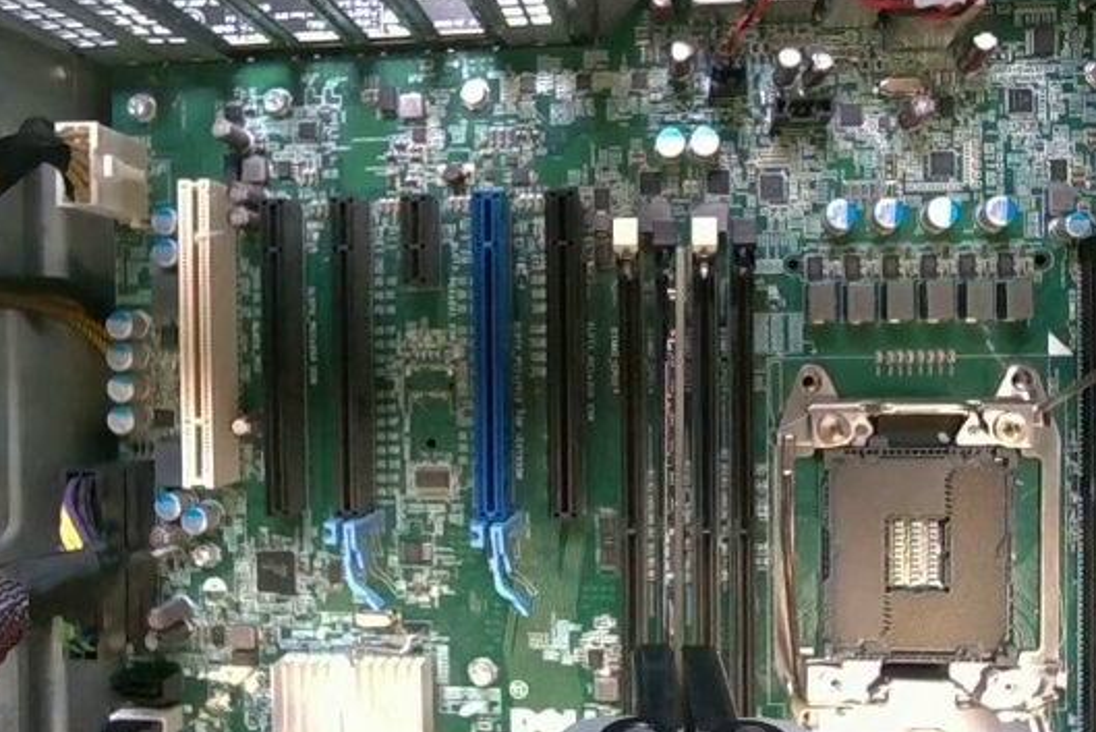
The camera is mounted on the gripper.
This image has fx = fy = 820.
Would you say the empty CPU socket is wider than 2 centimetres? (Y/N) Y
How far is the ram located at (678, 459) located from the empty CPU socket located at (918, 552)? 7.1 centimetres
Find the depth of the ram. 22.1 centimetres
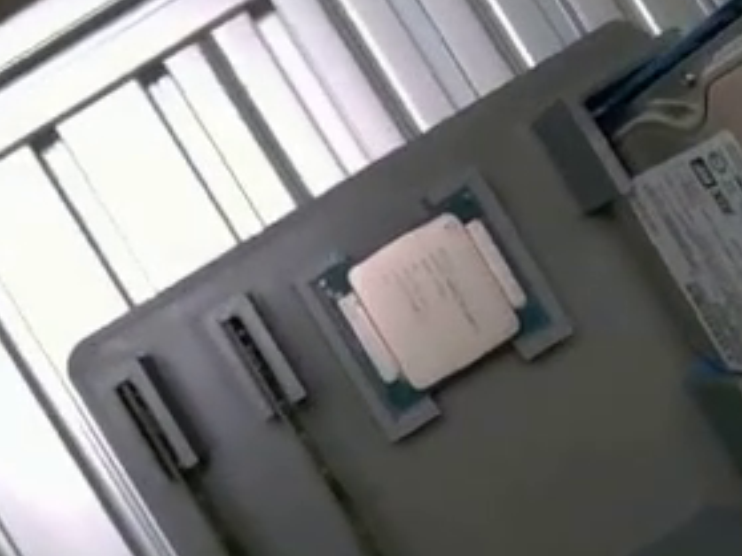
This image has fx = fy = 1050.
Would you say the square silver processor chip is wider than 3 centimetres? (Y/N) Y
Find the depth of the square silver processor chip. 30.9 centimetres
